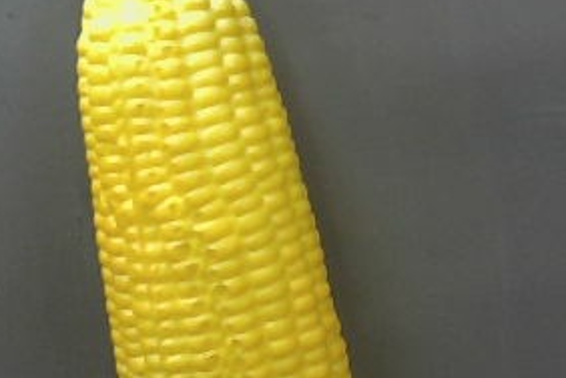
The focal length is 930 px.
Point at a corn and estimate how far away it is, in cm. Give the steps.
Location: (219, 310)
Endpoints: (98, 253), (311, 211)
Size in pixels = sqrt((311 - 98)^2 + (253 - 211)^2) = 217 px
True size ≈ 4.6 cm
Depth = focal length * true size / size in pixels = 930 * 4.6 / 217 = 19.7 cm
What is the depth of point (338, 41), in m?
0.220
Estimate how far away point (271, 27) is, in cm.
22.0
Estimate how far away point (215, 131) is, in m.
0.185
